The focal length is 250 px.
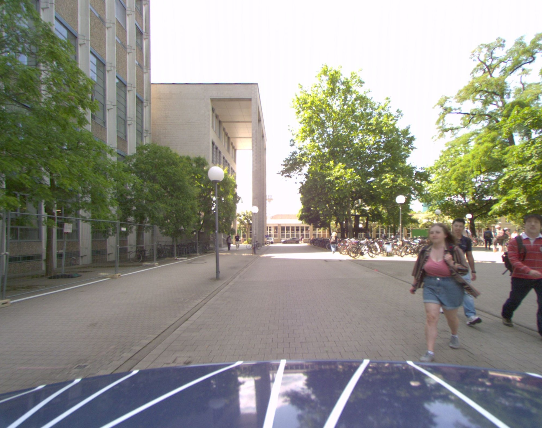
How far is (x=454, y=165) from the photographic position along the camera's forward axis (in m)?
24.8

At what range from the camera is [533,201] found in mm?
13455

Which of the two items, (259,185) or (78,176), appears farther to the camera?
(259,185)

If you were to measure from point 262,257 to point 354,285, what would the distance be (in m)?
11.4

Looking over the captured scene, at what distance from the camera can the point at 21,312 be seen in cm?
533

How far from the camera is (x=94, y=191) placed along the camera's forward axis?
30.4ft

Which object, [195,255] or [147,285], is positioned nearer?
[147,285]

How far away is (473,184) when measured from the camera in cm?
3626

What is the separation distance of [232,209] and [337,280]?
12.9m

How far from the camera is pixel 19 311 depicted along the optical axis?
538 centimetres

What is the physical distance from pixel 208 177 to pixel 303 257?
1094cm

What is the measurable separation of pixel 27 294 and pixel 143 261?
8.84m

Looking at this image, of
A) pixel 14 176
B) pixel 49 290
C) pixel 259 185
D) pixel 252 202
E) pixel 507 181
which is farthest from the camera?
pixel 259 185

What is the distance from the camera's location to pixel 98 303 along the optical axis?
19.6 ft

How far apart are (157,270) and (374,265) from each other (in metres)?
10.4

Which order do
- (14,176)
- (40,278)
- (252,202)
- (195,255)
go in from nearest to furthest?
(14,176), (40,278), (195,255), (252,202)

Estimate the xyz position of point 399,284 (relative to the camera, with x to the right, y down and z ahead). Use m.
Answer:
(4.16, 2.25, 7.53)

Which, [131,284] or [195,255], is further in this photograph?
[195,255]

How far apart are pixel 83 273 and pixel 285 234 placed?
5011 centimetres

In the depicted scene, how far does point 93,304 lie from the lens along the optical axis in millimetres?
5902

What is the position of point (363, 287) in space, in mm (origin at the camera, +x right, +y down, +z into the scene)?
(2862, 2260, 7233)

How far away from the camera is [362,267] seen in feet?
37.3

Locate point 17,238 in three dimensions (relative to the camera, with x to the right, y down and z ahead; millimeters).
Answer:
(-13739, 1431, 14082)
